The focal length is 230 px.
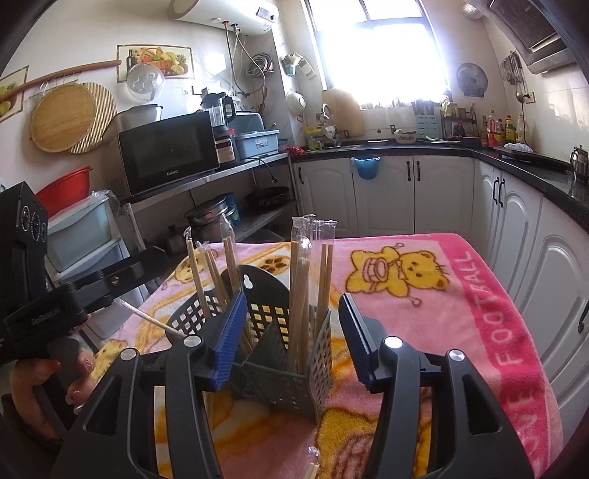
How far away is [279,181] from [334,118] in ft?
2.467

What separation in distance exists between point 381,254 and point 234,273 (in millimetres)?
377

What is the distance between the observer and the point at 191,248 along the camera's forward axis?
266mm

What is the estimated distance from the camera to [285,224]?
174.3 cm

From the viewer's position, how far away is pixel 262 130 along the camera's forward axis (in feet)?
4.970

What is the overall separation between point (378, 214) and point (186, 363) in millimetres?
1530

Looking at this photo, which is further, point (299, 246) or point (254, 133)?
point (254, 133)

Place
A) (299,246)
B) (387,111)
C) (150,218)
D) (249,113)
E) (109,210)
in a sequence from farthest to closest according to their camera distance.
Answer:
1. (387,111)
2. (249,113)
3. (150,218)
4. (109,210)
5. (299,246)

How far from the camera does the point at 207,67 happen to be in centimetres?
119.7

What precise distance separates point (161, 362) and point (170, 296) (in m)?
0.499

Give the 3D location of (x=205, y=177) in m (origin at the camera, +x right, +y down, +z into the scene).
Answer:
(-0.387, -0.292, 0.932)

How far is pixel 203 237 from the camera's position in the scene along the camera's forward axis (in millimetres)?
1050

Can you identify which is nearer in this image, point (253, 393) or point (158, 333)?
point (253, 393)

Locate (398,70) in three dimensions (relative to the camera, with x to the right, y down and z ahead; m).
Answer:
(0.914, -1.488, 1.368)

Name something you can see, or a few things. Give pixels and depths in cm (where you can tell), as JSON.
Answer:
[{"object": "loose wrapped stick", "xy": [147, 318], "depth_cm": 19.5}, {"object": "dark grey mesh caddy", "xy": [283, 383]}, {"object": "microwave", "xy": [169, 154], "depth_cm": 73.2}]

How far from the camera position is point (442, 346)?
0.779 ft

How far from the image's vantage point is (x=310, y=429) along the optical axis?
0.186m

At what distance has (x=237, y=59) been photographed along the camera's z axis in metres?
1.384
